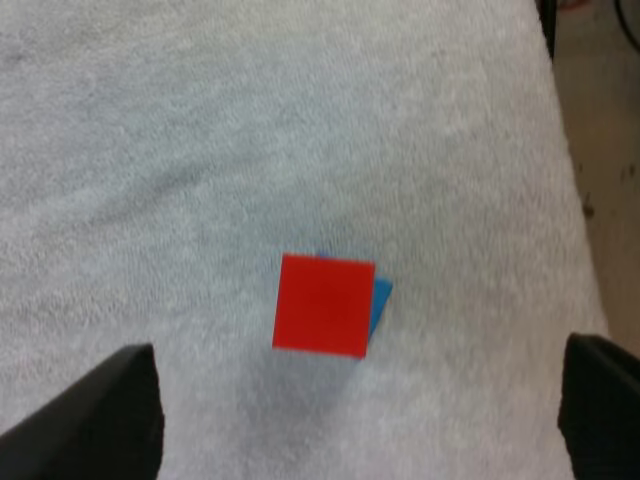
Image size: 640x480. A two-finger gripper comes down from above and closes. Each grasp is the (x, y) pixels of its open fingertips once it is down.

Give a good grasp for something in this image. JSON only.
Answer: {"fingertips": [[257, 299], [391, 315]]}

